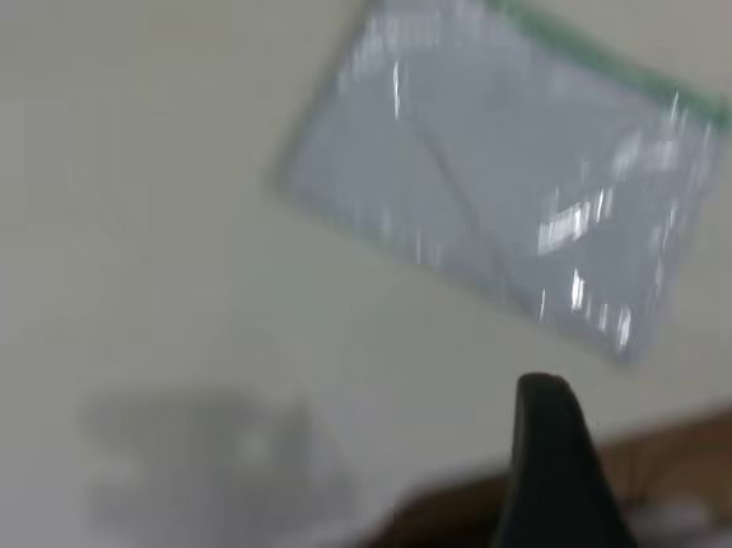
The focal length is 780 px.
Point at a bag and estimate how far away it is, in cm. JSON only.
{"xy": [508, 181], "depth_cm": 62.2}
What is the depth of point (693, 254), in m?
0.64
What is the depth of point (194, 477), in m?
0.53
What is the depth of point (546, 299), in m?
0.61
